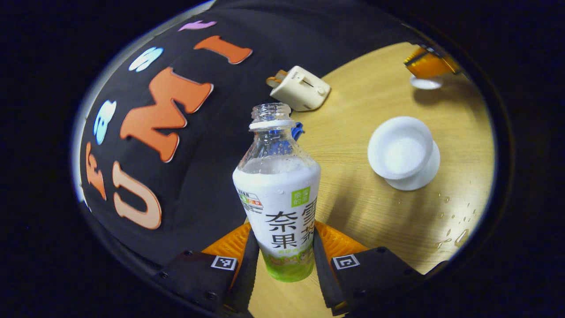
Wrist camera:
Does the surface at (x=307, y=142) sit beyond the 570 mm mark from the camera?
Answer: No.
What's the depth to the surface at (x=274, y=206)? No need to be exact. Reply in plain English.
Answer: The camera is separated from the surface at (x=274, y=206) by 75 mm.
depth check: the surface at (x=252, y=211) vs the surface at (x=206, y=231), which is farther
Reply in plain English.
Answer: Of the surface at (x=252, y=211) and the surface at (x=206, y=231), the one farther from the camera is the surface at (x=206, y=231).
Quick one: depth of the surface at (x=218, y=175)? No need to be exact. Reply in plain English.
Answer: The camera is separated from the surface at (x=218, y=175) by 524 mm.
In terms of distance to the camera, which is greater: the surface at (x=289, y=211) or the surface at (x=331, y=198)? Reply in plain English.
Answer: Given the surface at (x=289, y=211) and the surface at (x=331, y=198), the farther one from the lens is the surface at (x=331, y=198).
Any idea how far the surface at (x=218, y=175) is from the surface at (x=274, y=206)? No need to be exact. Reply in plain English.
Answer: The actual distance between the surface at (x=218, y=175) and the surface at (x=274, y=206) is close to 518 mm.
Measure the surface at (x=206, y=231) to the surface at (x=307, y=142), straight line. No need to be exact. Reply in plain English.
Answer: The Euclidean distance from the surface at (x=206, y=231) to the surface at (x=307, y=142) measures 594 mm.
